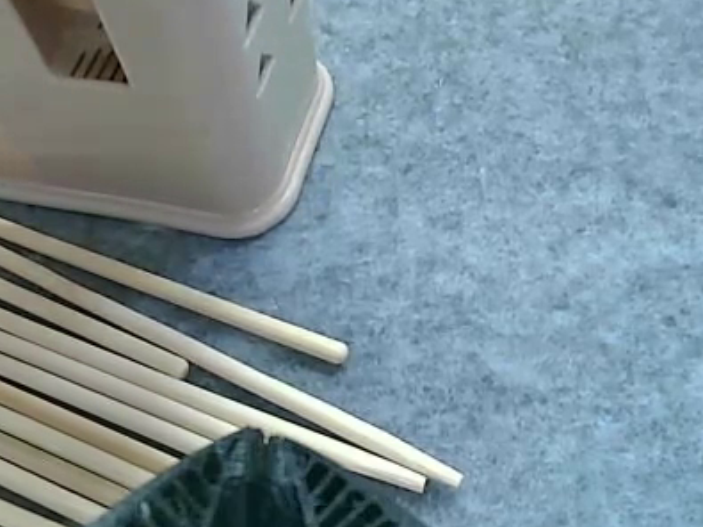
From this vantage point, how far off is the point at (328, 364)? Roughly is fine.
=> 21 cm
Guess how far the point at (251, 246) is from the lens. Roughly is fine.
=> 23 cm
how far away is the point at (328, 364) from the point at (251, 246)
Roughly is fine.
=> 4 cm
What's the straight distance from the point at (116, 314) over to the point at (579, 344)? Roughly is fine.
=> 12 cm
depth of the point at (579, 344)
Roughly is fine.
=> 20 cm
